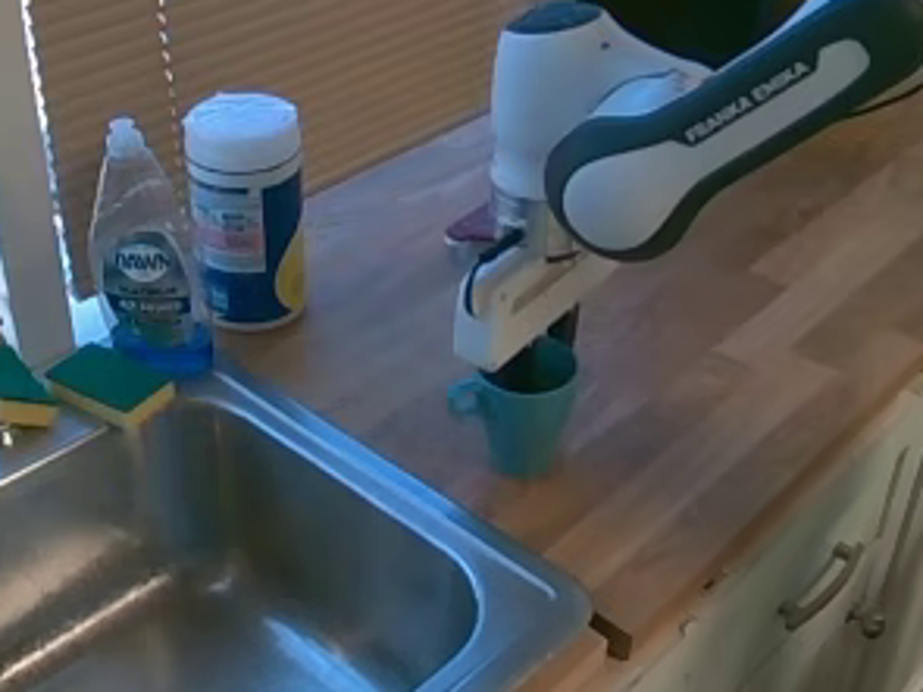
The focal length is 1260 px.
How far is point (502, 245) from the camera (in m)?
0.936
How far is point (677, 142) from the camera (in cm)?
77.1
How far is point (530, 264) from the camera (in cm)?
94.8
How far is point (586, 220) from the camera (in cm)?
81.0
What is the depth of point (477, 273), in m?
0.921
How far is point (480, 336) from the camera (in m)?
0.940
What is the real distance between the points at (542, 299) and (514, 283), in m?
0.053
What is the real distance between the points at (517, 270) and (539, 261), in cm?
2.8
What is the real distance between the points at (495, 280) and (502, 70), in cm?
15.3
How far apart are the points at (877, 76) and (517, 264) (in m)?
0.307
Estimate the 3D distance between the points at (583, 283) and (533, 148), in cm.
16.5
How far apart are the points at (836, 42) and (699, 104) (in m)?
0.085
